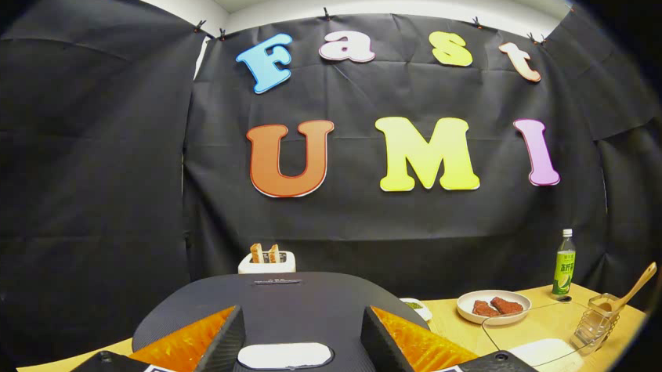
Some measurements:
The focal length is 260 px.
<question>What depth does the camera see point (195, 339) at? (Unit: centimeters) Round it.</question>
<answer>9 centimeters</answer>
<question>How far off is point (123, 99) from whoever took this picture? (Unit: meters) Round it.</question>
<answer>0.59 meters</answer>
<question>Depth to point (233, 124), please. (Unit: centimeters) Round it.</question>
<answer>89 centimeters</answer>
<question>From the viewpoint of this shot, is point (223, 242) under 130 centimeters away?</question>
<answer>yes</answer>
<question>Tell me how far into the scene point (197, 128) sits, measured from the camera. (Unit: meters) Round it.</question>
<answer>0.87 meters</answer>
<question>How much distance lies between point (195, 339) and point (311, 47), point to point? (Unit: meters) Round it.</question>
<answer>1.15 meters</answer>
